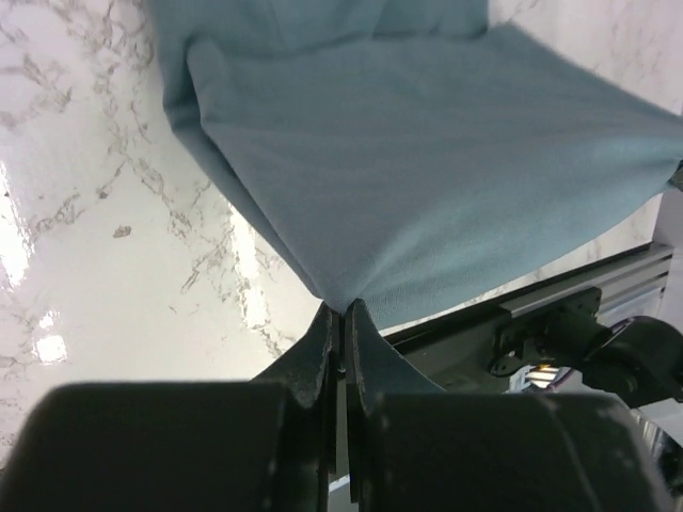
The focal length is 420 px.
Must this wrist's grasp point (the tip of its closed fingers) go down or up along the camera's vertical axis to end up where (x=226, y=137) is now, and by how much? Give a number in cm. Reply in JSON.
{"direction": "up", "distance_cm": 8.2}

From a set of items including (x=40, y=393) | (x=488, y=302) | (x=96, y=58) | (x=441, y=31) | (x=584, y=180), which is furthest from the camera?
(x=488, y=302)

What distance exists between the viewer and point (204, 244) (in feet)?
0.937

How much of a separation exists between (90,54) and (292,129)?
117 mm

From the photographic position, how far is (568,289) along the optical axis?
0.525 m

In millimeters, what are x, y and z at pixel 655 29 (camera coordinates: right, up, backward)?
(355, 263, -477)

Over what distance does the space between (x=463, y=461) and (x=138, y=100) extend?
0.270 metres

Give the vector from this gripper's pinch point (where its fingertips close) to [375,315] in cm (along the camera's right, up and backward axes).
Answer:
(1.2, -0.3, -0.6)

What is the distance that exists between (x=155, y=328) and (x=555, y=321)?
44.5 centimetres

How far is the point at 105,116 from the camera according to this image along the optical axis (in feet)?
0.773

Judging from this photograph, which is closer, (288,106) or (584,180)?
(584,180)

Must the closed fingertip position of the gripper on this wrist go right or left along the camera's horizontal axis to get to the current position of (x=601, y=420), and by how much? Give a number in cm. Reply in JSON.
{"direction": "right", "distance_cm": 2.1}

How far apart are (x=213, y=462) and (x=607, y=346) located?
0.500 m

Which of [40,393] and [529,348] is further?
[529,348]

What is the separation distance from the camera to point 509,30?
34.9 cm

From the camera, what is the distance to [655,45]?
48.6 cm

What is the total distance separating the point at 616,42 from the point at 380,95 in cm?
35.7

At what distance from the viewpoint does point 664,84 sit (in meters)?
0.519

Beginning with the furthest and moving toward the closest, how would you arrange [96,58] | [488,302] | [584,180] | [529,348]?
[529,348] > [488,302] > [96,58] > [584,180]

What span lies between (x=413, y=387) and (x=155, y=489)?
0.176 ft

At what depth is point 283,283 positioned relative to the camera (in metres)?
0.326

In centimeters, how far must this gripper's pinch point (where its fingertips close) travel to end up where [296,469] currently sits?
10.3

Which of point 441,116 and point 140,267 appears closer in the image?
point 441,116

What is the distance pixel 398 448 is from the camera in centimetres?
3.1

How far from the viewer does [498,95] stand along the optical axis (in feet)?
0.841

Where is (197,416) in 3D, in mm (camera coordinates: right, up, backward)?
(-12, -12, -32)

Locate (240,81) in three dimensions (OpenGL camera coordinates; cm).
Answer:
(-6.3, 10.4, -24.6)
